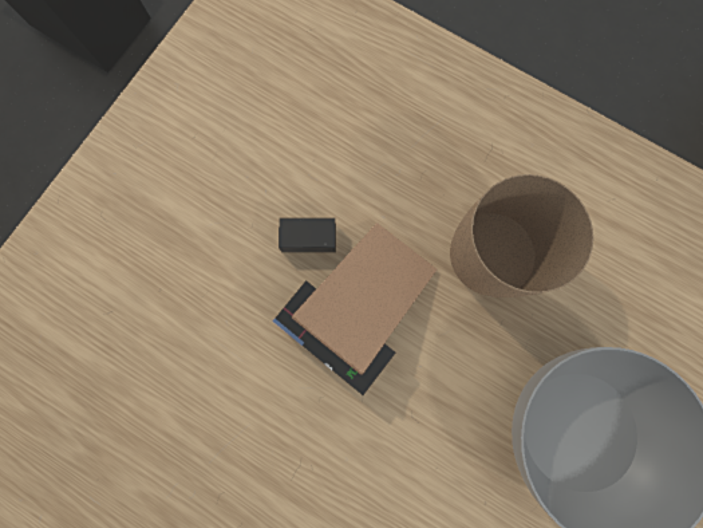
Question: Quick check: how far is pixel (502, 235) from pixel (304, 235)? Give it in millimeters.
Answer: Around 183 mm

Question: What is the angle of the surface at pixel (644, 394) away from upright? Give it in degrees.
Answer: Around 38°

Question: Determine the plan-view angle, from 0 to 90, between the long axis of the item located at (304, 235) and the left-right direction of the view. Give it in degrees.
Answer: Around 0°

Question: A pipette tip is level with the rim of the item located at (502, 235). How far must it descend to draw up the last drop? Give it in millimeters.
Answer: Around 77 mm

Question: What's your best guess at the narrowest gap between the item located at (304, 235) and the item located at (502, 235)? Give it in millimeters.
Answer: Around 102 mm

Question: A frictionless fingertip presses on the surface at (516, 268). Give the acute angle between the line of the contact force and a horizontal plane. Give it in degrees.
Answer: Around 90°

